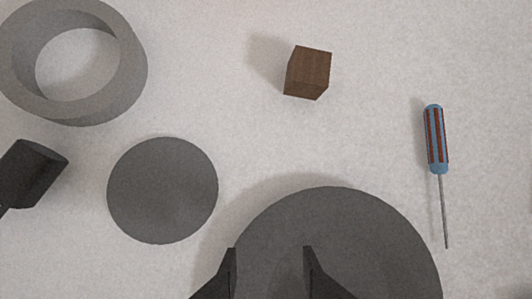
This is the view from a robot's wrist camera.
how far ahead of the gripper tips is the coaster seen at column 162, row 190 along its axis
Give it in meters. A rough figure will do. Estimated 0.05 meters.
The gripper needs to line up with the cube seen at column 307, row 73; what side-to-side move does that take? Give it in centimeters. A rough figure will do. Just about 3 centimeters to the right.
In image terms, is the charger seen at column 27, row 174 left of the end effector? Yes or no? yes
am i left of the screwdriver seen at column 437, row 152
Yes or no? yes
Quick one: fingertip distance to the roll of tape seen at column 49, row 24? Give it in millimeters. Approximately 254 millimeters.
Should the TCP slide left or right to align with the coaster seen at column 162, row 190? Left.
